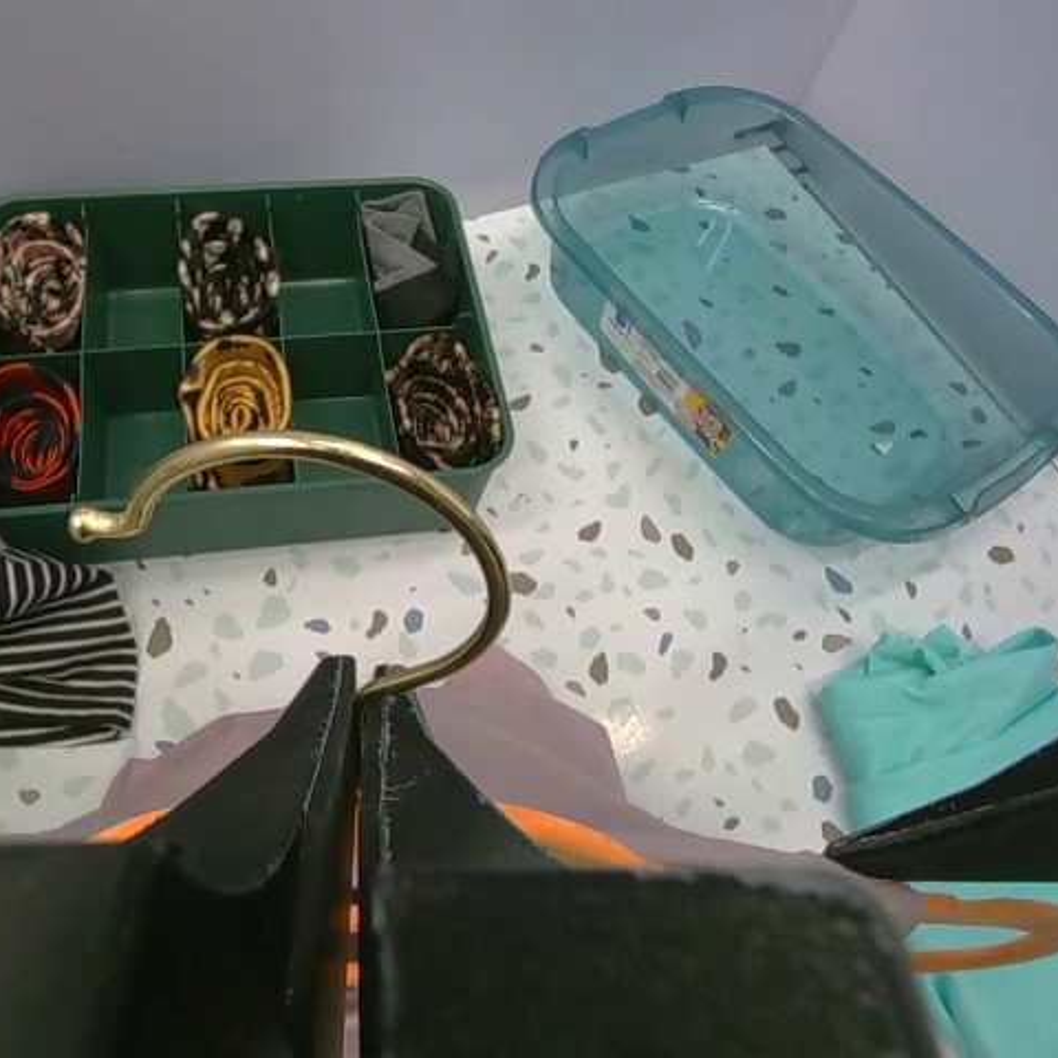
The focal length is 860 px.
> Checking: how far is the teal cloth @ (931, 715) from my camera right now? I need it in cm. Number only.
48.0
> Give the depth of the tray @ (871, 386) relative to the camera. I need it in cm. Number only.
63.3
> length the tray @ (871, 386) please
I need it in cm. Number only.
36.8
